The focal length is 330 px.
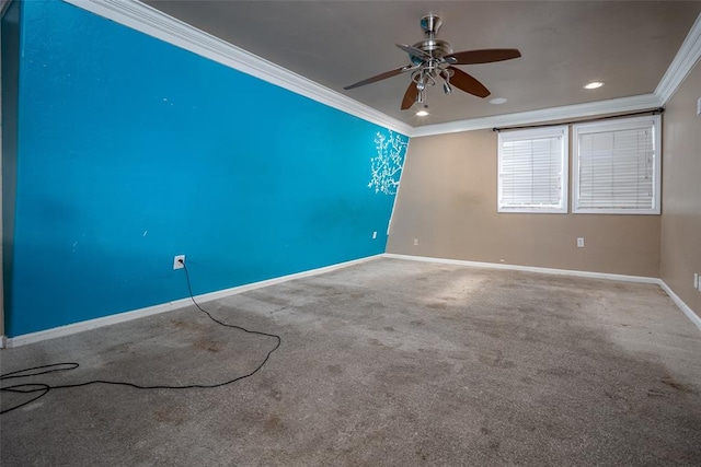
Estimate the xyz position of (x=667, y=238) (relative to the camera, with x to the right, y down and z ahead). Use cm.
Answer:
(359, 6, 379)

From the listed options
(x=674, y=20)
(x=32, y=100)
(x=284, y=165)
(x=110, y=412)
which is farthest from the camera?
(x=284, y=165)

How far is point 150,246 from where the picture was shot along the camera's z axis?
2805 mm

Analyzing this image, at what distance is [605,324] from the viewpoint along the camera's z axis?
2.76 m

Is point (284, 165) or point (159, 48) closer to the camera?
point (159, 48)

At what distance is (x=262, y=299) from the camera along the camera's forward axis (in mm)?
3453

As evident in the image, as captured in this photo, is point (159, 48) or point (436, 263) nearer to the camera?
point (159, 48)

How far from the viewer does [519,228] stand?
5.11 meters

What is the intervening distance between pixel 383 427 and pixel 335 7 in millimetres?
2570

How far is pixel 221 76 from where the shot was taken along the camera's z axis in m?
3.00

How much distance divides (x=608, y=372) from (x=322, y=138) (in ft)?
11.6

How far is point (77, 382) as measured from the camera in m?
1.81

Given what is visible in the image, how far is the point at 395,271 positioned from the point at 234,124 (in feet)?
9.84

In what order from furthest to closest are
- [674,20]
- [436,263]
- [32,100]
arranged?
[436,263] > [674,20] > [32,100]

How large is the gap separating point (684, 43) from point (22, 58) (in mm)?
4792

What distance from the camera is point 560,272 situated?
481cm

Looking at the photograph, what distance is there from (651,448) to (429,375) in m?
0.94

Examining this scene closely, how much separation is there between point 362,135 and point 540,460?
4302 mm

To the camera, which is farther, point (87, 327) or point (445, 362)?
point (87, 327)

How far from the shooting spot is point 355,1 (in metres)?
2.25

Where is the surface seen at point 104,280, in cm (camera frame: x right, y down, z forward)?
(-188, 36, 257)

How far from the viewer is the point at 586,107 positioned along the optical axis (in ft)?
14.8

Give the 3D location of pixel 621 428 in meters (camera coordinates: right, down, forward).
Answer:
(1.17, 0.84, 1.45)
